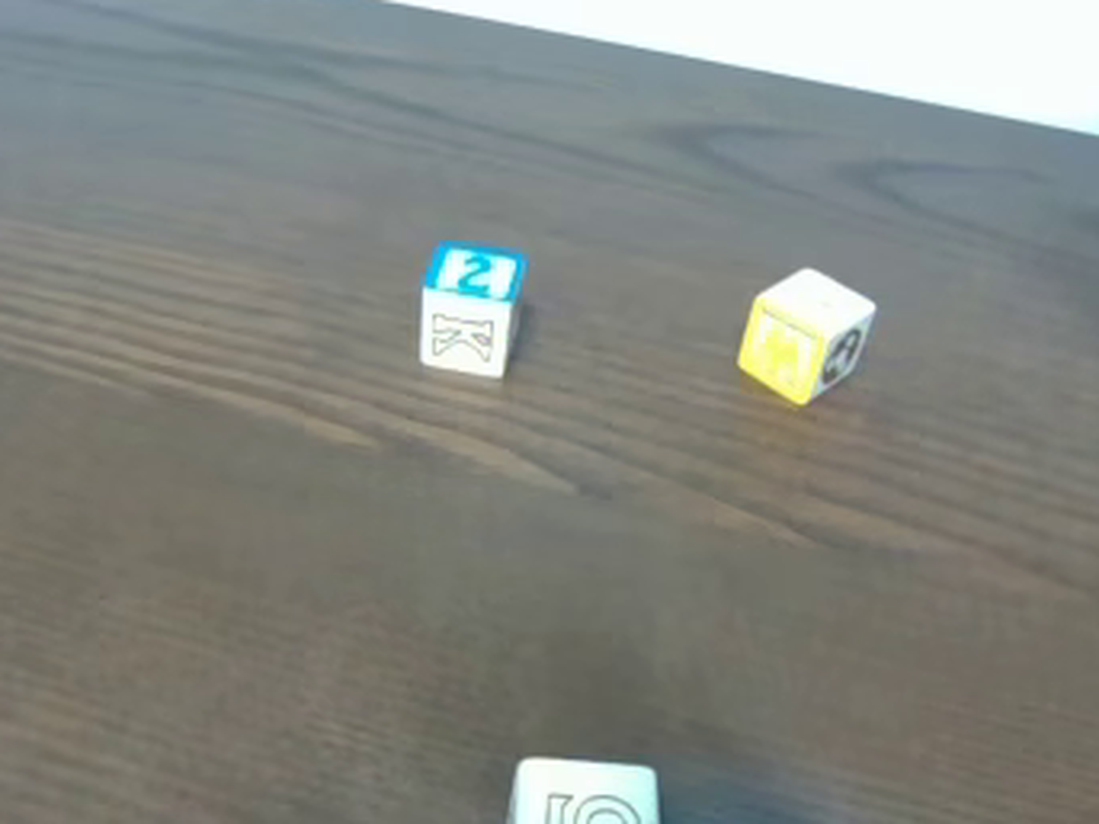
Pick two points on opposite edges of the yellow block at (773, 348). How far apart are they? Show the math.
Physical size ≈ 2.7 cm
Endpoints: (747, 331), (814, 374)
Apparent size = √((814 − 747)² + (374 − 331)²) = 80 px
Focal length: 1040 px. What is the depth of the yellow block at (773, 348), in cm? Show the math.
Depth = focal length × physical size ÷ apparent size = 1040 × 2.7 ÷ 80 = 35.1 cm
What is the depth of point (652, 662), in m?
0.277
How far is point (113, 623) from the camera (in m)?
0.268
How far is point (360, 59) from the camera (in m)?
0.512
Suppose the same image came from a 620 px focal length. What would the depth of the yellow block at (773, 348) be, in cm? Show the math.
Depth = focal length × physical size ÷ apparent size = 620 × 2.7 ÷ 80 = 20.9 cm
